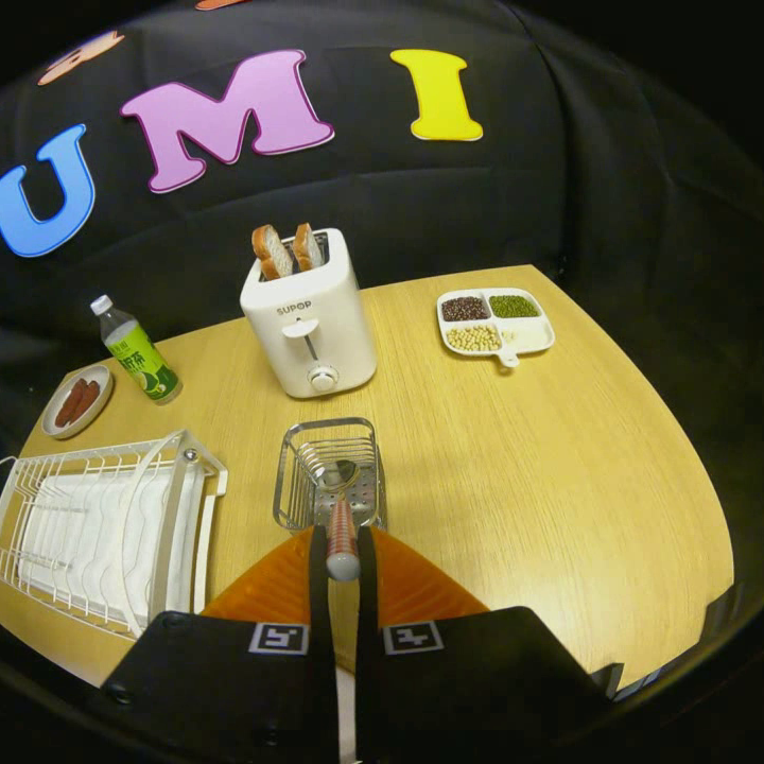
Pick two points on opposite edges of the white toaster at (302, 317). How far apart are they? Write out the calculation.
True size ≈ 11.5 cm
Opposite edges: (255, 332), (360, 301)
Size in pixels = sqrt((360 - 255)^2 + (332 - 301)^2) = 109 px
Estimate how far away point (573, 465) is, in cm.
27.6
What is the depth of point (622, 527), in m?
0.213
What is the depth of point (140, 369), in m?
0.441
